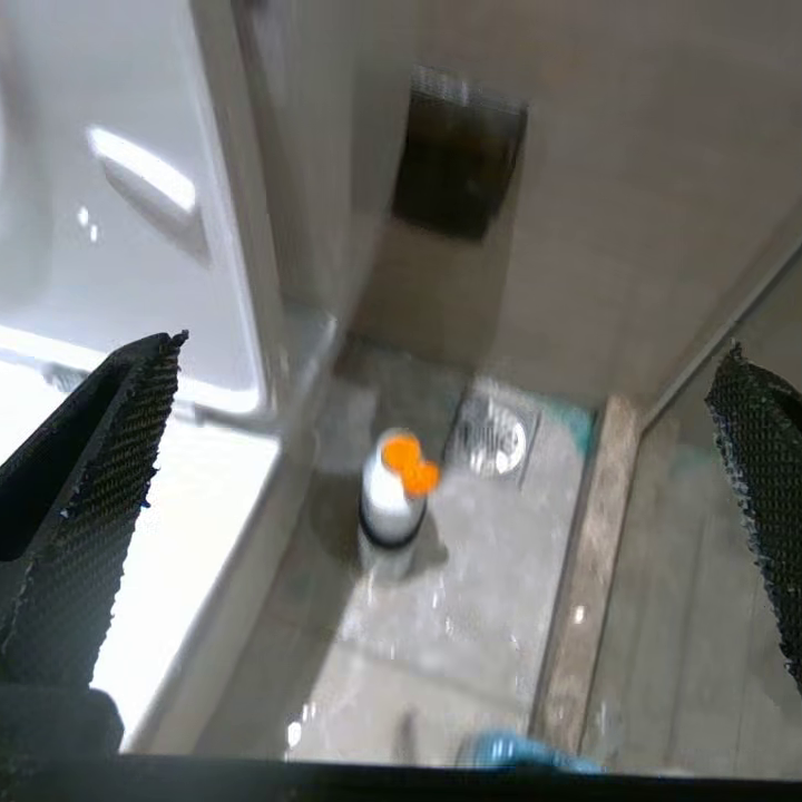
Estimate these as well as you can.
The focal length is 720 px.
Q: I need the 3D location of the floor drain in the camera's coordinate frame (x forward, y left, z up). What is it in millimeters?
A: [878, -142, -33]
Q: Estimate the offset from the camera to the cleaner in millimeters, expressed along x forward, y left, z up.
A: [571, -18, -57]
